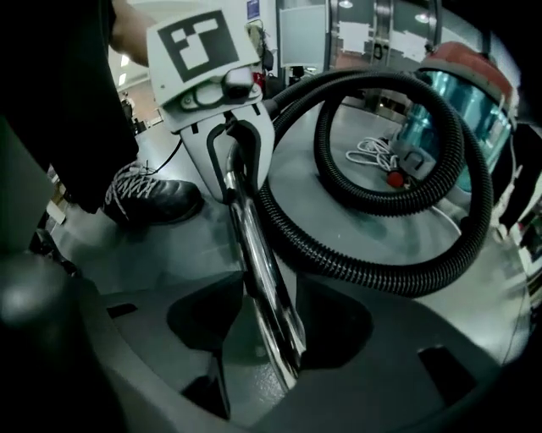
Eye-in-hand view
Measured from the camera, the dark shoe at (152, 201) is 7.9 inches away.
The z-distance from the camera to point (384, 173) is 11.4 inches.
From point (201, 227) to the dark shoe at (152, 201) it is 4.8 inches.
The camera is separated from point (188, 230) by 7.7 inches.
